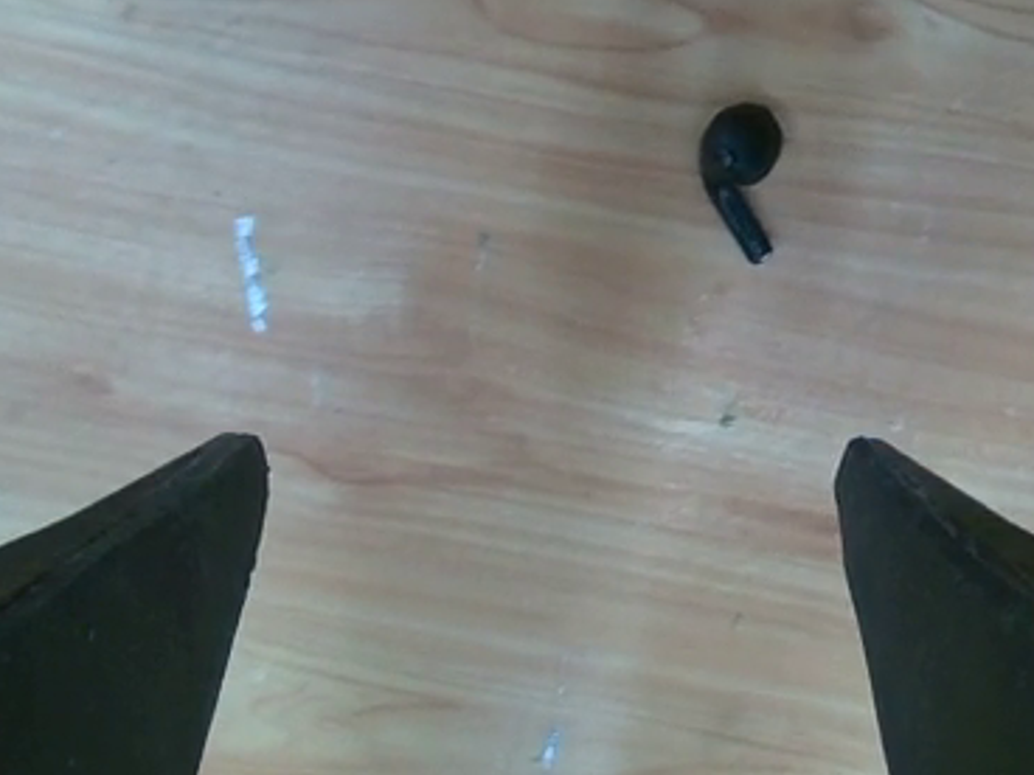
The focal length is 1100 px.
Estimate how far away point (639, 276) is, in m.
0.232
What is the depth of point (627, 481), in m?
0.251
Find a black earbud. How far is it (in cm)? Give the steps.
Location: (737, 150)
Edge pixels: (741, 105), (741, 245)
Size in pixels = 245 - 105 = 140 px
Real size ≈ 2.9 cm
Depth = focal length * real size / size in pixels = 1100 * 2.9 / 140 = 22.8 cm
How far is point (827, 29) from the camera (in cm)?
21.1
